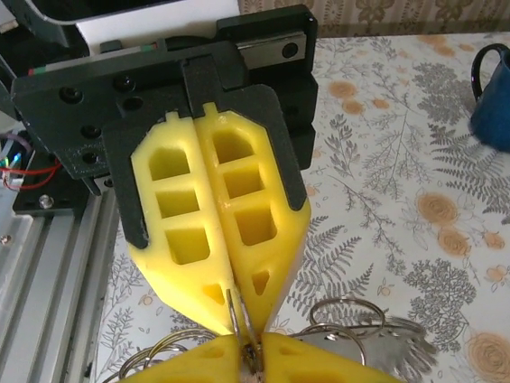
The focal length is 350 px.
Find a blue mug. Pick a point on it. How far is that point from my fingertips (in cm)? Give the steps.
Where the fingertips would meet: at (251, 350), depth: about 9.3 cm
Blue mug: at (502, 117), depth: about 37.9 cm
Ahead = object depth - fingertip depth = 37.9 - 9.3 = 28.6 cm
Right of the fingertips: about 27.6 cm
Down from the fingertips: about -14.3 cm
Straight-line distance = sqrt(ahead^2 + right^2 + down^2) = sqrt(28.6^2 + 27.6^2 + (-14.3)^2) = 42.2 cm
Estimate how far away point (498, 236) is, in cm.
33.6
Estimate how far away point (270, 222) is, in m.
0.10
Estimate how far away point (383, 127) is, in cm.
43.2
